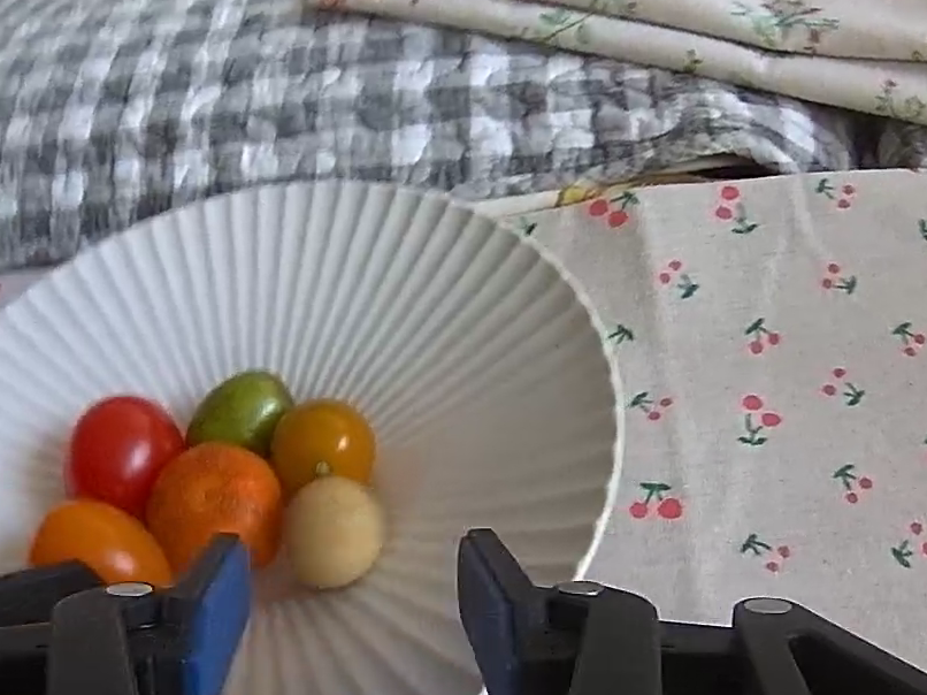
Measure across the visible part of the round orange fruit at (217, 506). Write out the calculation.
Real span: about 3.8 cm
Endpoints: (144, 517), (285, 497)
Apparent span = sqrt((285 - 144)^2 + (517 - 497)^2) = 142 px
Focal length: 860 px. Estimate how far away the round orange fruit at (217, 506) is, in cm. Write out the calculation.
Depth = focal length * real span / apparent span = 860 * 3.8 / 142 = 23.0 cm
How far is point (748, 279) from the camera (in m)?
0.259
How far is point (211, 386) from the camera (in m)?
0.278
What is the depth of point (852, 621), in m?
0.178
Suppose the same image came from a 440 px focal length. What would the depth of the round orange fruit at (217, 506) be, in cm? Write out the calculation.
Depth = focal length * real span / apparent span = 440 * 3.8 / 142 = 11.8 cm
